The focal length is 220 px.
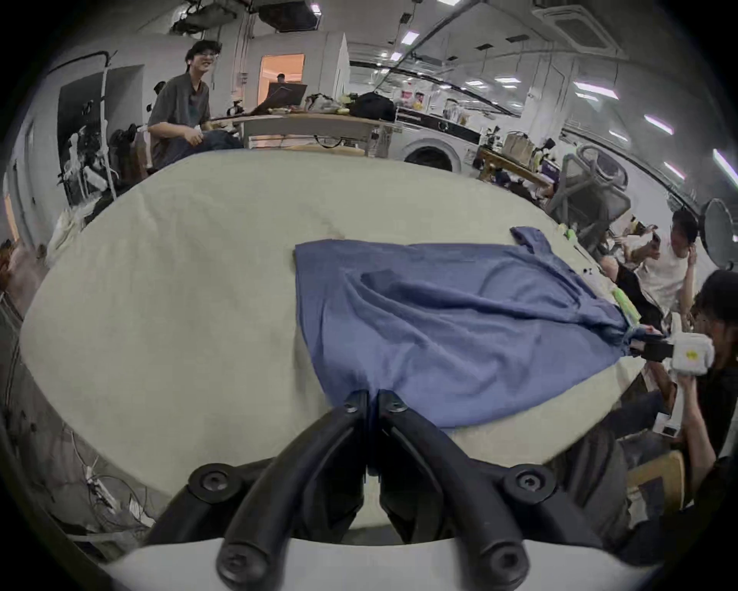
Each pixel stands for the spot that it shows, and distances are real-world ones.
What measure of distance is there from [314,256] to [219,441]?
228mm

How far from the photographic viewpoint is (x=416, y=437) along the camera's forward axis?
0.07 metres

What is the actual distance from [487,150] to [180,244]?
1.72m

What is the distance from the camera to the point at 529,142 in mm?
1048

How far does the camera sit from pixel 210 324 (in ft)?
0.61

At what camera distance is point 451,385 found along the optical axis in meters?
0.17

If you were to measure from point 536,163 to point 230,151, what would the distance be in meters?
2.10

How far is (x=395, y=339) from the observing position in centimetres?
19.5

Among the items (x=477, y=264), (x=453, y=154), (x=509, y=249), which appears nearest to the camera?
(x=477, y=264)

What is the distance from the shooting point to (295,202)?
1.263 ft

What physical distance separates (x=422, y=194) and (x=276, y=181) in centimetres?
39.2

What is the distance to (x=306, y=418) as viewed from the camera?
154 millimetres

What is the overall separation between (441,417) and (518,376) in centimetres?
11.0

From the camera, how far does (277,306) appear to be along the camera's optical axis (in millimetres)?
220

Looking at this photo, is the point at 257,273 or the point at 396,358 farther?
the point at 257,273

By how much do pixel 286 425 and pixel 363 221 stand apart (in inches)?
13.09

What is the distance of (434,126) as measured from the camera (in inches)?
40.85

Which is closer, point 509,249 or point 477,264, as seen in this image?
point 477,264

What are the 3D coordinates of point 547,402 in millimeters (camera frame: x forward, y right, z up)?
(181, 209, -125)

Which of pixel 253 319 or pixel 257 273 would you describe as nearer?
pixel 253 319

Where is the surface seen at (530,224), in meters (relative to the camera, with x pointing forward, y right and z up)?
(0.654, 0.609, 0.270)

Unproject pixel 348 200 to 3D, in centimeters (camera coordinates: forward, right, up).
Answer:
(43.0, -4.5, 20.0)

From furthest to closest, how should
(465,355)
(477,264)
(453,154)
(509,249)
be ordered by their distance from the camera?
(453,154)
(509,249)
(477,264)
(465,355)
